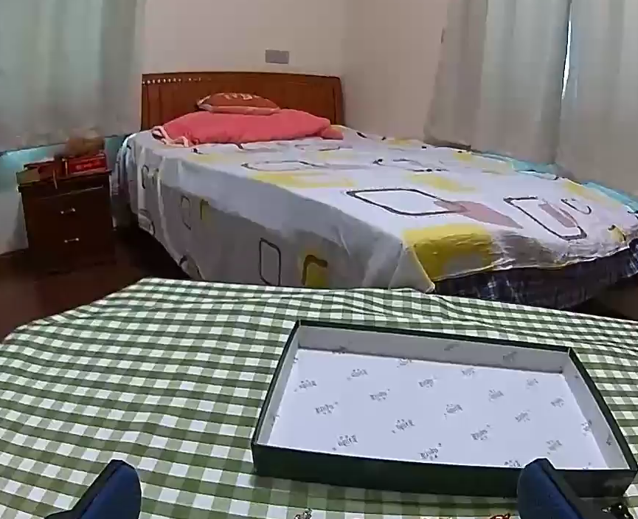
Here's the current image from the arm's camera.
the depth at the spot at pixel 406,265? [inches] It's roughly 28.7 in from the lens.
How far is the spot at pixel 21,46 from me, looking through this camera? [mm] That's 1744 mm.
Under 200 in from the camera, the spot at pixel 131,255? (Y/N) Y.
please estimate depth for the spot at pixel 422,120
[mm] That's 2508 mm.
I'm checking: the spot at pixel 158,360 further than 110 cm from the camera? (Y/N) N.
